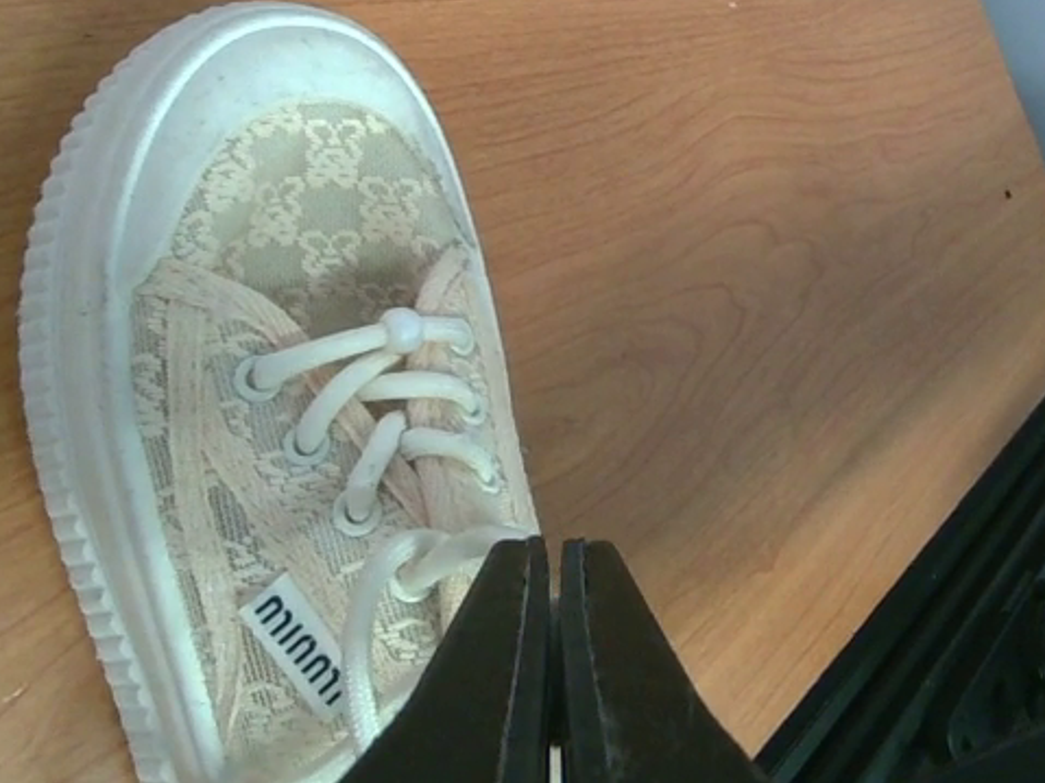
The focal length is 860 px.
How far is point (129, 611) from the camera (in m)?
0.157
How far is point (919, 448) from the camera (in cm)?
38.9
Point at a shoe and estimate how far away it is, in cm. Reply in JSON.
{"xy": [275, 443], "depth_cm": 16.0}
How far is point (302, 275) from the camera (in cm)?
18.9
